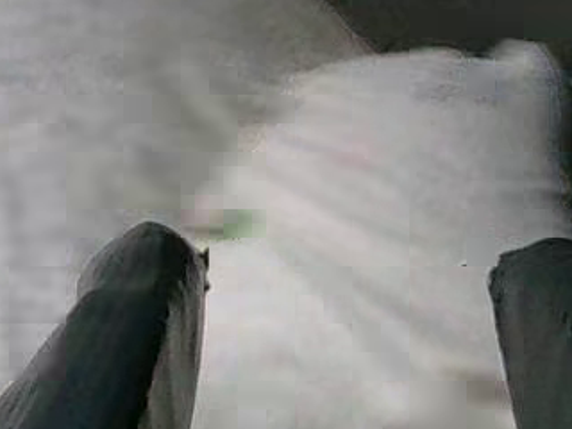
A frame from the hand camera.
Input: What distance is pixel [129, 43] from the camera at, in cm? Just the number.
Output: 104.8
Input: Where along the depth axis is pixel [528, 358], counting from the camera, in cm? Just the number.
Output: 9.3
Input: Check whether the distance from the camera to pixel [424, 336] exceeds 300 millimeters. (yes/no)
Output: Yes.
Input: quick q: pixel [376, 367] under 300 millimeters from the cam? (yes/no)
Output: No.
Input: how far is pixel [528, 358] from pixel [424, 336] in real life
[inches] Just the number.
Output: 13.8
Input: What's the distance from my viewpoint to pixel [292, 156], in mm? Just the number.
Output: 620
